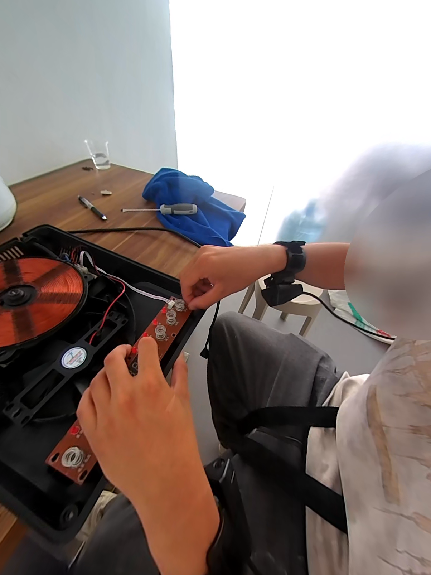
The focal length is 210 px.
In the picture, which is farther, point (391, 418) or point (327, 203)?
point (327, 203)

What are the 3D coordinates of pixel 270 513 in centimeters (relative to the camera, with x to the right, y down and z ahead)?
(8.1, 33.2, 31.0)

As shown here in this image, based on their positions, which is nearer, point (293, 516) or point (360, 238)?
point (293, 516)

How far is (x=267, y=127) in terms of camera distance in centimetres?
78.2

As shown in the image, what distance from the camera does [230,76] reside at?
25.83 inches

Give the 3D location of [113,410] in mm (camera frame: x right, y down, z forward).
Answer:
(-87, 106, 180)

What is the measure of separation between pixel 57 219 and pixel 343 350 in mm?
1513

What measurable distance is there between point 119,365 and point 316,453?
12.91 inches

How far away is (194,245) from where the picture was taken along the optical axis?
0.46 metres

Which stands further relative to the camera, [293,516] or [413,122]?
[413,122]

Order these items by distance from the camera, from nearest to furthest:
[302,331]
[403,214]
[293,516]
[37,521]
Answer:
[37,521] → [293,516] → [302,331] → [403,214]

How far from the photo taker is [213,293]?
28.2 centimetres

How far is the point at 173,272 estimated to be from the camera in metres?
0.41

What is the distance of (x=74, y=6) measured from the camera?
81.5 centimetres

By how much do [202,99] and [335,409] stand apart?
1.32 metres

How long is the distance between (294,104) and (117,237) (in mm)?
695

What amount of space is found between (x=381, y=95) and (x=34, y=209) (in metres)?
1.11

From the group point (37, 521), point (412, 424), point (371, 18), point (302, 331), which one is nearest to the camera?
point (37, 521)

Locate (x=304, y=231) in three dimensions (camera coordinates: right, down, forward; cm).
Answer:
(55.3, -35.0, 131.6)

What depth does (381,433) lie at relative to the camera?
254 millimetres

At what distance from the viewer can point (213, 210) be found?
0.56m

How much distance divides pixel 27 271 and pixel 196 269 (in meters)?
0.26

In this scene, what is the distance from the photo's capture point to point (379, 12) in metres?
0.42
